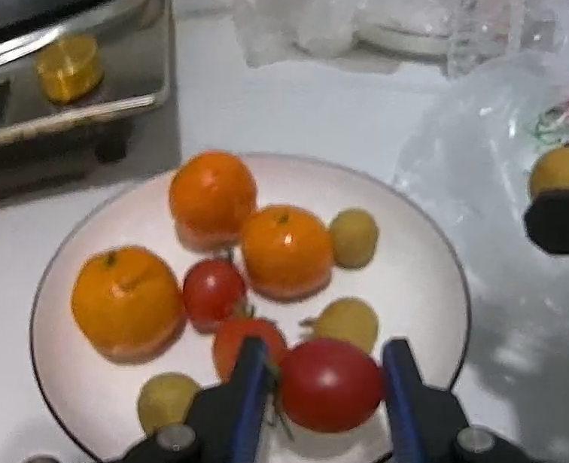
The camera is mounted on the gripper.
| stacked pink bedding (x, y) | Not in view |
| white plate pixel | (423,233) |
